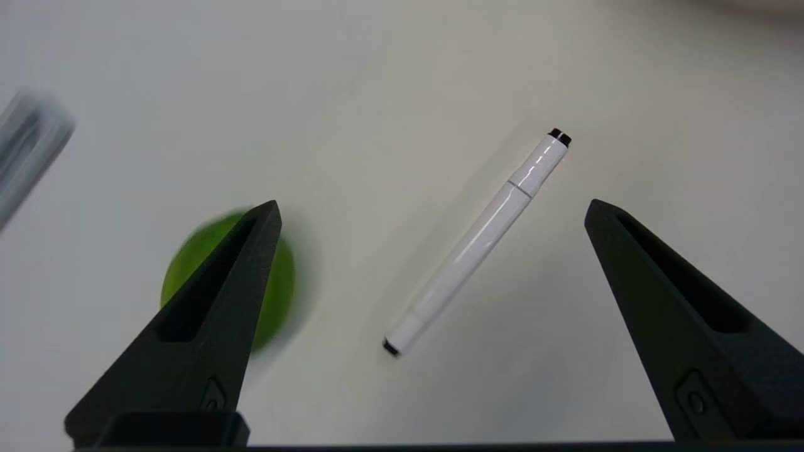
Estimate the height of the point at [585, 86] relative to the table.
Its height is 0.0 inches.

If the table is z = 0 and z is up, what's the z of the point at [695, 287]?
It's 5.6 inches up.

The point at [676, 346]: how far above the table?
It's 5.8 inches up.

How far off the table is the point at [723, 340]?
It's 6.1 inches up.

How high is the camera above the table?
It's 9.3 inches up.

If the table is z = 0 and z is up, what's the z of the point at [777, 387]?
It's 6.4 inches up.

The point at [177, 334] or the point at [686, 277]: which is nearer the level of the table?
It's the point at [686, 277].

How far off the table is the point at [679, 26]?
It's 0.0 inches up.

